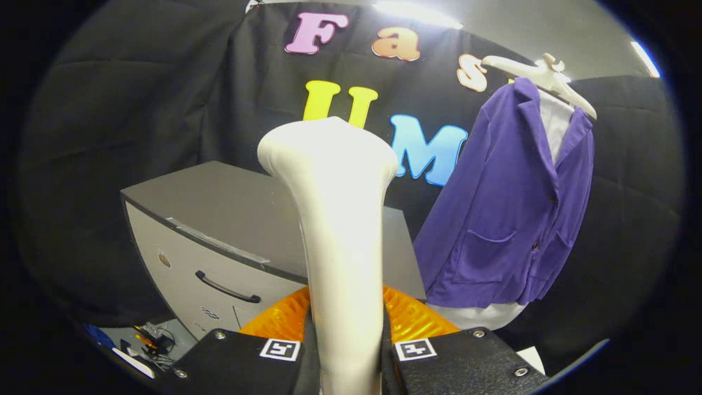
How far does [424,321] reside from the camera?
9.0 centimetres

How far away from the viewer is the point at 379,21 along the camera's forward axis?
2.535 ft

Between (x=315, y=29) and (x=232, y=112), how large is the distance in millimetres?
602

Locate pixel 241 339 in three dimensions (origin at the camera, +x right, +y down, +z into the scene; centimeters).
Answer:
(-4.2, 6.4, 6.5)

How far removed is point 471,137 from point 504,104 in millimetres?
113

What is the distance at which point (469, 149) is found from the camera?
0.409m

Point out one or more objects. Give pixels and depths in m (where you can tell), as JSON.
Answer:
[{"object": "white hanger", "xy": [545, 77]}, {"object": "grey cabinet", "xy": [223, 222]}, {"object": "purple jacket", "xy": [509, 208], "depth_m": 0.382}, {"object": "white steamer", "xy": [334, 222], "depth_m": 0.110}]

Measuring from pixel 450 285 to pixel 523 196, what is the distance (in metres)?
0.265

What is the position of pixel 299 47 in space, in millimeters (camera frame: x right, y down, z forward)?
(-235, -789, 814)

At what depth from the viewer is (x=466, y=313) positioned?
45.6 cm

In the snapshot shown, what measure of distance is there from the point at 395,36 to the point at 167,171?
48.87 inches

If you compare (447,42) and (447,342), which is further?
(447,42)

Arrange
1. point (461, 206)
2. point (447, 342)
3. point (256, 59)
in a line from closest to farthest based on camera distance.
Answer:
point (447, 342)
point (461, 206)
point (256, 59)

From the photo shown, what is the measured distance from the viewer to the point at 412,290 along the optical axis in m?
0.260

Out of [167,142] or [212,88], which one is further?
[212,88]

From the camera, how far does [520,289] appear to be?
0.382 metres

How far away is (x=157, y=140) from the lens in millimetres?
643

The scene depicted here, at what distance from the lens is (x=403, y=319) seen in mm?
94
